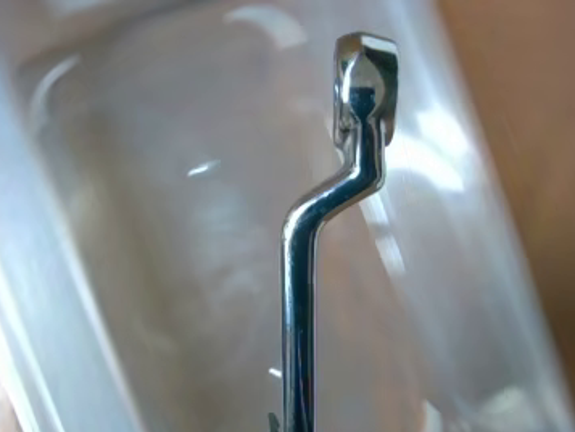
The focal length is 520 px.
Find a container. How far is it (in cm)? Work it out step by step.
Pixel: (116, 120)
Edge pixels: (11, 361), (499, 197)
Size in the image = √((499 - 11)² + (361 - 197)²) = 515 px
Real size ≈ 28.2 cm
Depth = focal length · real size / size in the image = 520 · 28.2 / 515 = 28.5 cm
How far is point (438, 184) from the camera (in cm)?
29.8
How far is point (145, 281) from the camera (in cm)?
27.6
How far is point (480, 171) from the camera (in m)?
0.302
